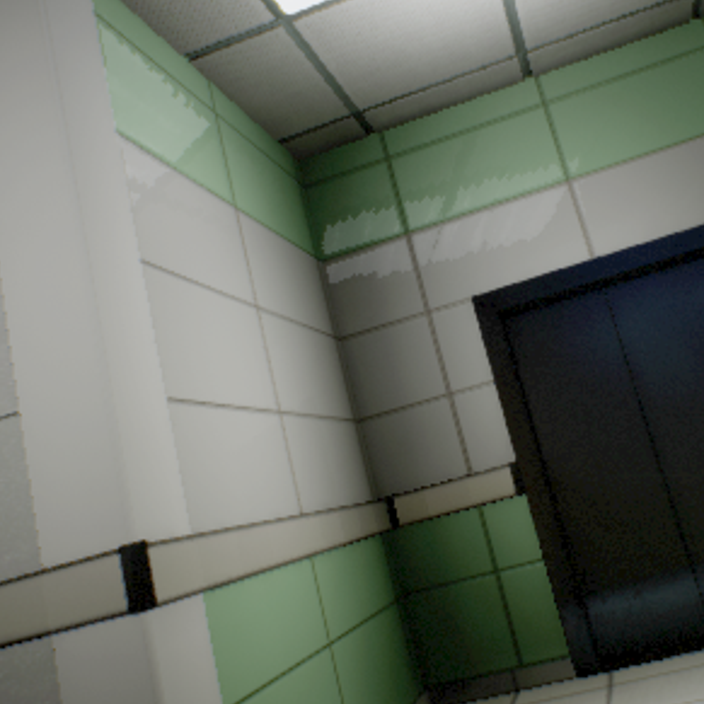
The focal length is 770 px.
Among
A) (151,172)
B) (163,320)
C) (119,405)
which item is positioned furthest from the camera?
(151,172)

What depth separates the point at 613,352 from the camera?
13.8 ft

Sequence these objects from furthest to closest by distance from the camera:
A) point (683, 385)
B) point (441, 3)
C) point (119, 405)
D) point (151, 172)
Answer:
point (683, 385) → point (441, 3) → point (151, 172) → point (119, 405)

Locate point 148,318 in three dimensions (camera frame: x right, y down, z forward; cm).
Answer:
(-65, -12, 269)

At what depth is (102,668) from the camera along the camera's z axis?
7.42 ft

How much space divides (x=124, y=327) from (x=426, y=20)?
2227 millimetres

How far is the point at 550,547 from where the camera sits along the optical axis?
4.07m

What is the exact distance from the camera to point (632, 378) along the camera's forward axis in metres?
4.16

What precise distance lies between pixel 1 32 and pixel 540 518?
3233 mm

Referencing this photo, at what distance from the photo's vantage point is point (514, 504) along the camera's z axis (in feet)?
13.8

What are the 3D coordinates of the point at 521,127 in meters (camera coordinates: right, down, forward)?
(1.02, -1.34, 4.44)

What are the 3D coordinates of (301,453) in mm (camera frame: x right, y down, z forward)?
(-206, 458, 3618)

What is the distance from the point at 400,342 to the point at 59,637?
103 inches

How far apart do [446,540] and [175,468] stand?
7.03 feet

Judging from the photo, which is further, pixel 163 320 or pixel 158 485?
pixel 163 320

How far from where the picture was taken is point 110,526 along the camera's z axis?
2.31 m

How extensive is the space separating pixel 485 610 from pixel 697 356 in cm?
181

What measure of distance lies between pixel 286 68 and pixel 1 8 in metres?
1.50

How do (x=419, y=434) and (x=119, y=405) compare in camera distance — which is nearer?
(x=119, y=405)

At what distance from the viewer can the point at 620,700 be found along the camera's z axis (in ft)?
11.1

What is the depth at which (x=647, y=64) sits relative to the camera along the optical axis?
423cm

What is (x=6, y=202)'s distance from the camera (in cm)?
259

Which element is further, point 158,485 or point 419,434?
point 419,434
